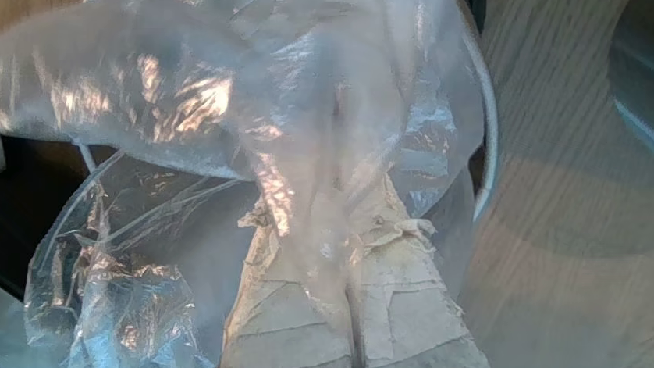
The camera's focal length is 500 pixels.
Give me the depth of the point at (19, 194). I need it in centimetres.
55.4 cm
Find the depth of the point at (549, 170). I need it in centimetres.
52.2 cm
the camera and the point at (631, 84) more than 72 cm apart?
no
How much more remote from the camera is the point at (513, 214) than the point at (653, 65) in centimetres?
14.6 cm
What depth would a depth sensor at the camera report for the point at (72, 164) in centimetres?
63.3 cm
